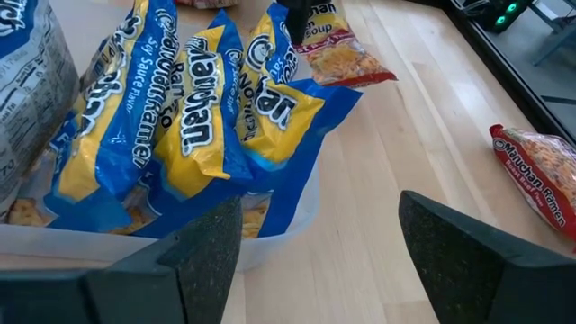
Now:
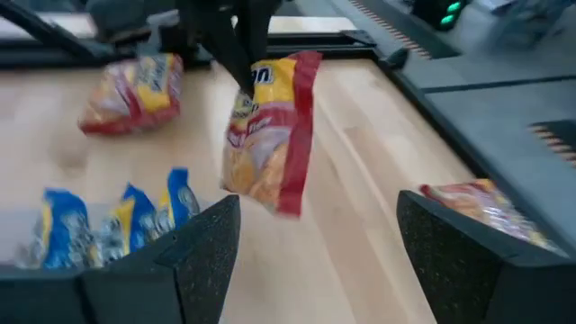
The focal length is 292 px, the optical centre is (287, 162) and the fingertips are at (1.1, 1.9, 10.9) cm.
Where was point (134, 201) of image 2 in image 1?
[223, 29]
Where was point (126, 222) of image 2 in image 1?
[213, 47]
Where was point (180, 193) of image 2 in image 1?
[281, 24]
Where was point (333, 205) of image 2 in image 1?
[398, 125]
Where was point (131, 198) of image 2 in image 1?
[221, 26]
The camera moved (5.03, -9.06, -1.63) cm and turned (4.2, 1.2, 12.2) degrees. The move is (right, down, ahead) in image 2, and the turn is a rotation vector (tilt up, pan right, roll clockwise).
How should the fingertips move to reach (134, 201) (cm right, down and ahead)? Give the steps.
Same point in image 1: (223, 29)
Lens distortion: small
Without the rotation = (223, 29) rotated by (-4.2, -1.2, -12.2) degrees = (195, 70)
Shift in y = 70 - 201 = -131 px
Pixels from centre = 70 - 162 = -92 px
Depth = (focal length * move down - pixels from centre * move ahead) / shift = (292 * (-9.06) - (-92) * (-1.63)) / (-131) = (-2645.52 - 149.96) / (-131) = -2795.48 / (-131) = 21.3 cm
Right of the camera = (x - centre x) * depth / focal length = (134 - 287) * 21.3 / 292 = -11.2 cm
Down from the camera = (y - centre y) * depth / focal length = (201 - 162) * 21.3 / 292 = 2.8 cm
From the fingertips = (right, down, depth) - fingertips = (-11.2, 2.8, 21.3) - (1.1, 1.9, 10.9) = (-12.3, 0.9, 10.4) cm
Between the fingers? no
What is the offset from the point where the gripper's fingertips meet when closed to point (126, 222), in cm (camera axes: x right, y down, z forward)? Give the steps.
Same point in image 1: (213, 47)
Lens distortion: small
Without the rotation = (213, 47) rotated by (-4.2, -1.2, -12.2) degrees = (188, 89)
Shift in y = 89 - 222 = -133 px
Pixels from centre = 89 - 162 = -73 px
Depth = (focal length * move down - pixels from centre * move ahead) / shift = (292 * (-9.06) - (-73) * (-1.63)) / (-133) = (-2645.52 - 118.99) / (-133) = -2764.51 / (-133) = 20.8 cm
Right of the camera: about -11.6 cm
Down from the camera: about 4.4 cm
From the fingertips = (right, down, depth) - fingertips = (-11.6, 4.4, 20.8) - (1.1, 1.9, 10.9) = (-12.7, 2.5, 9.9) cm
Between the fingers? no
